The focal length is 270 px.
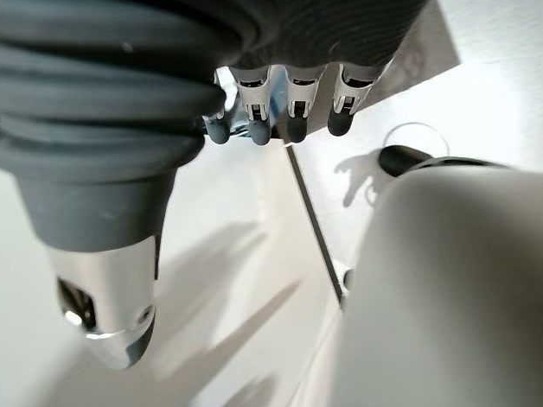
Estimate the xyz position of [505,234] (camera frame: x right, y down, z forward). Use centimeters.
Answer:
(8.4, 1.1, 10.1)

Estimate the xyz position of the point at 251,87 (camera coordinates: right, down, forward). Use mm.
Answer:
(-10, -56, 135)

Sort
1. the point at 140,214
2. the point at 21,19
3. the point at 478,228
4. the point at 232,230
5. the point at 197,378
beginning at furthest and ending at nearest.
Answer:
the point at 232,230 > the point at 197,378 > the point at 478,228 > the point at 140,214 > the point at 21,19

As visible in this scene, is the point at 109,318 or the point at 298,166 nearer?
the point at 109,318

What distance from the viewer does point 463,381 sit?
11.0 cm

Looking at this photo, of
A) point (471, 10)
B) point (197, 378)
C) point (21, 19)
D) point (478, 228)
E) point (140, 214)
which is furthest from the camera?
point (471, 10)

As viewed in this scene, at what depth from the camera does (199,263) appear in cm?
29.3

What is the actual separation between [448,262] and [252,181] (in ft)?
1.140

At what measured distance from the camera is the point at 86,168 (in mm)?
49

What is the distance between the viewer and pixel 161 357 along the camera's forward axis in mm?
229

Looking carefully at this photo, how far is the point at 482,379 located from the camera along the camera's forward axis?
10.7 cm

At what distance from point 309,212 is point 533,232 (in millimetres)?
517

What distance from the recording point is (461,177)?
133mm

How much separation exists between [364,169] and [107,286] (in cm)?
62.5

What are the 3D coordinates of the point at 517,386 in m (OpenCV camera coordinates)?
(0.092, 0.068, 0.101)

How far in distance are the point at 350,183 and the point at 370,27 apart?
1.960 ft

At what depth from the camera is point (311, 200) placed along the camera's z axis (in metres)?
0.664

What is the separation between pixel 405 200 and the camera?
0.442ft

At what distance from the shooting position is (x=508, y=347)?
0.109 m

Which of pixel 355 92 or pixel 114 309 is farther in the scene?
pixel 355 92

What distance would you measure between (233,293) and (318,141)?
438 millimetres

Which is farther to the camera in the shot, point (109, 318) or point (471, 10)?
point (471, 10)

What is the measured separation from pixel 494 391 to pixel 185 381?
0.231m
